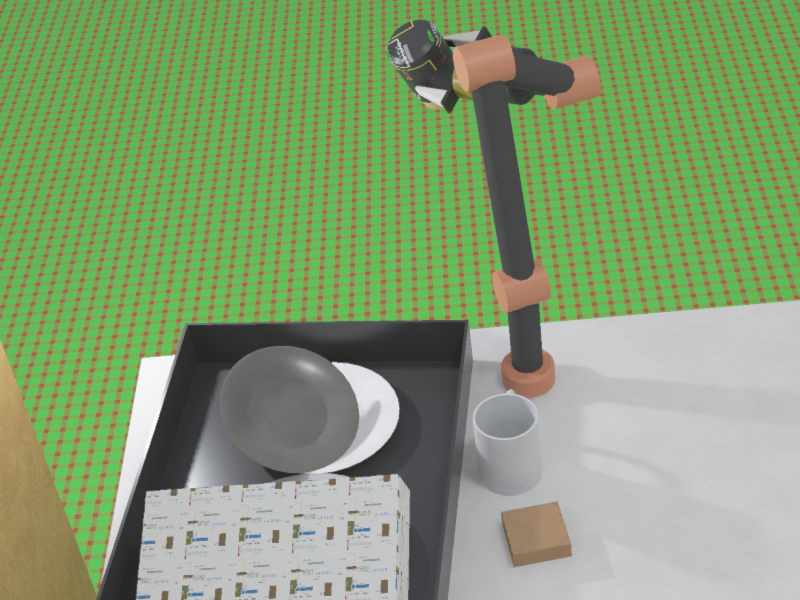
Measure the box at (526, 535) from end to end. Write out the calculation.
True size ≈ 7.3 cm
Edges: (506, 539), (565, 528)
Apparent size = √((565 − 506)² + (539 − 528)²) = 60 px
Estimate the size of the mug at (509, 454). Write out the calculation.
True size ≈ 12.8 cm
Edges: (502, 394), (514, 495)
Apparent size = √((514 − 502)² + (495 − 394)²) = 102 px
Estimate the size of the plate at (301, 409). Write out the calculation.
True size ≈ 18.5 cm
Edges: (220, 409), (358, 409)
Apparent size = 358 − 220 = 138 px
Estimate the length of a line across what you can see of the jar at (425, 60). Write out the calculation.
True size ≈ 10.6 cm
Edges: (400, 26), (446, 89)
Apparent size = √((446 − 400)² + (89 − 26)²) = 78 px
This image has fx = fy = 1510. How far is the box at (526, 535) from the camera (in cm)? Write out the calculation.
Depth = focal length × true size / apparent size = 1510 × 7.3 / 60 = 183.7 cm
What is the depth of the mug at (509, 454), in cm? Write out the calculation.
Depth = focal length × true size / apparent size = 1510 × 12.8 / 102 = 189.5 cm
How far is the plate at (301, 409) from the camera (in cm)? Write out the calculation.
Depth = focal length × true size / apparent size = 1510 × 18.5 / 138 = 202.4 cm
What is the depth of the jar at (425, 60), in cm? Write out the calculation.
Depth = focal length × true size / apparent size = 1510 × 10.6 / 78 = 205.2 cm
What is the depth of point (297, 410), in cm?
200.6
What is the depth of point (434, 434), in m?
2.007
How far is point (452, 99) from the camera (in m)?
2.025
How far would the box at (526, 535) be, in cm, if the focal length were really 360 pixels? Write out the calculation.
Depth = focal length × true size / apparent size = 360 × 7.3 / 60 = 43.8 cm
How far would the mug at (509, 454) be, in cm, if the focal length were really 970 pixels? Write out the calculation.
Depth = focal length × true size / apparent size = 970 × 12.8 / 102 = 121.7 cm
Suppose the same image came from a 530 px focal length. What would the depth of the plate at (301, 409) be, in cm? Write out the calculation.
Depth = focal length × true size / apparent size = 530 × 18.5 / 138 = 71.1 cm
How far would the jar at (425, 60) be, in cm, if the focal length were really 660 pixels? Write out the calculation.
Depth = focal length × true size / apparent size = 660 × 10.6 / 78 = 89.7 cm
